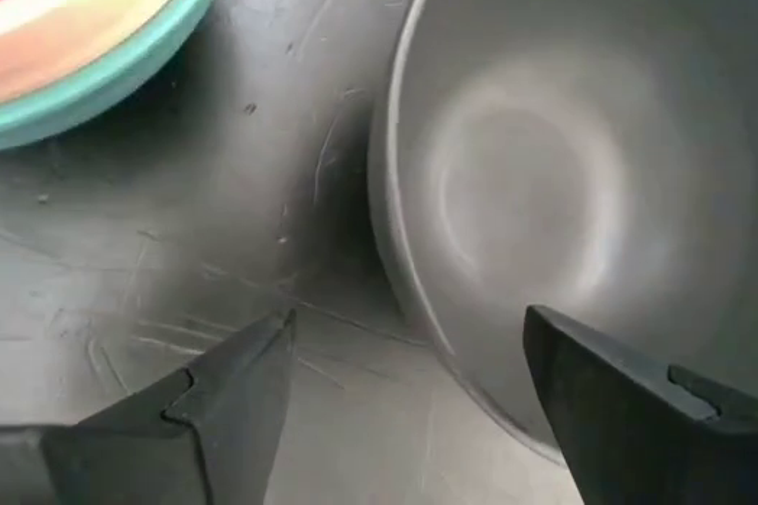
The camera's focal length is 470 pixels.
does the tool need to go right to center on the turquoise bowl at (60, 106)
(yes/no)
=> No.
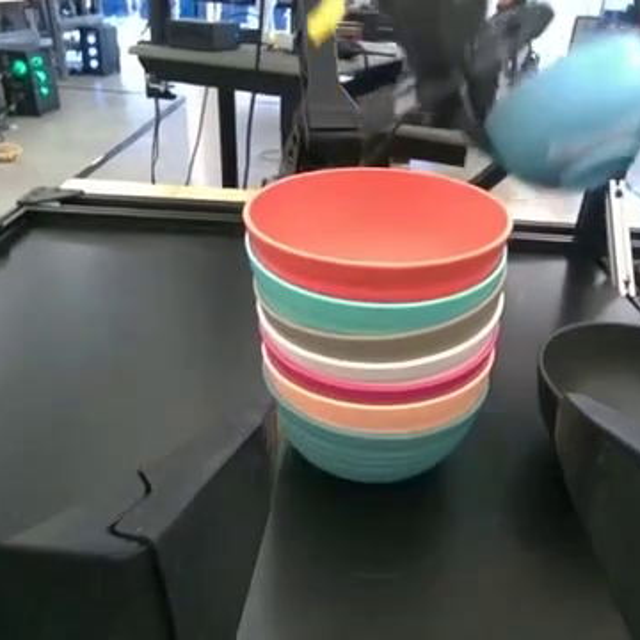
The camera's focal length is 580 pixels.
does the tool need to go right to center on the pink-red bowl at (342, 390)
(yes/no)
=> No.
